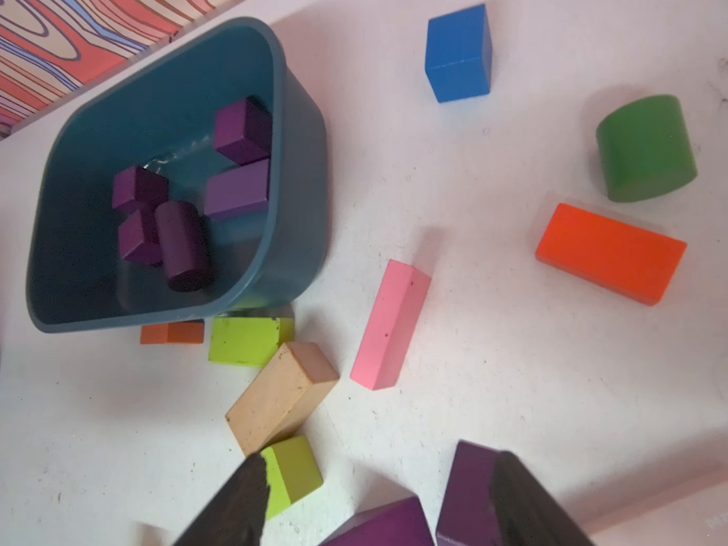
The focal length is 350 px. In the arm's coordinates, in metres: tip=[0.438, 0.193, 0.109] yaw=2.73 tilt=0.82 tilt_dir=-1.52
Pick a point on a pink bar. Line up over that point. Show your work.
Pink bar: pixel (400, 300)
Where the gripper would land: (460, 425)
Error right in the image ≈ -0.020 m
Error up in the image ≈ 0.057 m
Image right, in the arm's axes = (cos(yaw), sin(yaw)) = (cos(2.73), sin(2.73)) = (-0.916, 0.400)
Image up, in the arm's axes = (-sin(yaw), cos(yaw)) = (-0.400, -0.916)
Move = error right * image right + error up * image up = -0.020 * (-0.916, 0.400) + 0.057 * (-0.400, -0.916) = (-0.004, -0.060) m
Goal = tip + move = (0.438, 0.193) + (-0.004, -0.060) = (0.434, 0.133) m
Distance to move = sqrt((-0.004)^2 + (-0.060)^2) = 0.060 m
Lined up already (within 0.02 m)? 0.060 >= 0.02, so no
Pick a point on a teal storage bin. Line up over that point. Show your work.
Teal storage bin: pixel (145, 124)
Where the gripper would land: (460, 425)
Error right in the image ≈ -0.239 m
Error up in the image ≈ 0.205 m
Image right, in the arm's axes = (cos(yaw), sin(yaw)) = (cos(2.73), sin(2.73)) = (-0.916, 0.400)
Image up, in the arm's axes = (-sin(yaw), cos(yaw)) = (-0.400, -0.916)
Move = error right * image right + error up * image up = -0.239 * (-0.916, 0.400) + 0.205 * (-0.400, -0.916) = (0.137, -0.283) m
Goal = tip + move = (0.438, 0.193) + (0.137, -0.283) = (0.575, -0.090) m
Distance to move = sqrt(0.137^2 + (-0.283)^2) = 0.314 m
Lined up already (within 0.02 m)? 0.314 >= 0.02, so no
